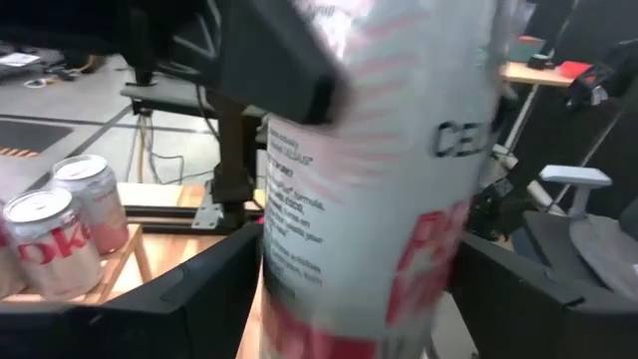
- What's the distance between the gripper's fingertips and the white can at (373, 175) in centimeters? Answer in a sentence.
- The distance from the fingertips to the white can at (373, 175) is 5.1 cm.
